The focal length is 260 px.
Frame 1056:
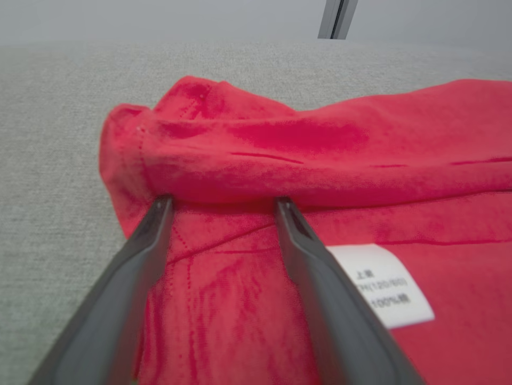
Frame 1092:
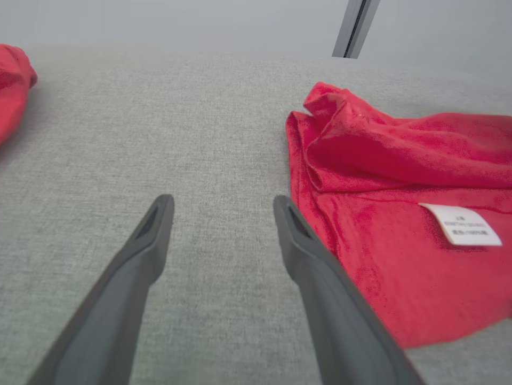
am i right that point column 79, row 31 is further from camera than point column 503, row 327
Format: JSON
{"estimate": true}
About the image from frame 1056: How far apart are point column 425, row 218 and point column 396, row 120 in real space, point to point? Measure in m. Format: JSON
{"estimate_m": 0.056}
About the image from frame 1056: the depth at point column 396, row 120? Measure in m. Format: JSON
{"estimate_m": 0.140}
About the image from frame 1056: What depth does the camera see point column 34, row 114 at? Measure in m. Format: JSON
{"estimate_m": 0.154}
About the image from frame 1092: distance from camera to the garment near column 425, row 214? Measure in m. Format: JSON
{"estimate_m": 0.148}
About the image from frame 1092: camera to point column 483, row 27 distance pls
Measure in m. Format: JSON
{"estimate_m": 0.592}
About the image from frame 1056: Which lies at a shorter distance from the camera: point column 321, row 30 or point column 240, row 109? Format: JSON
{"estimate": "point column 240, row 109"}
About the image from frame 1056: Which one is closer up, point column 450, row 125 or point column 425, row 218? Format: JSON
{"estimate": "point column 425, row 218"}
